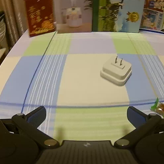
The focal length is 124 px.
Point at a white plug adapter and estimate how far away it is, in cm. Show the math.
Location: (116, 71)
Opposite edges: (103, 63), (129, 77)
Span in the image = √((129 - 103)² + (77 - 63)²) = 30 px
Physical span ≈ 6.5 cm
Distance from the camera = focal length × physical span / span in the image = 124 × 6.5 / 30 = 26.9 cm
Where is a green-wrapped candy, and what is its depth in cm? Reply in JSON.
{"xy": [161, 108], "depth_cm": 21.1}
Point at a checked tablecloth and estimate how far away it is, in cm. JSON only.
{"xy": [83, 86], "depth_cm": 26.7}
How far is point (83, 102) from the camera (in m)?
0.238
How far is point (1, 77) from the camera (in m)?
0.281
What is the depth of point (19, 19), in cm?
114.7
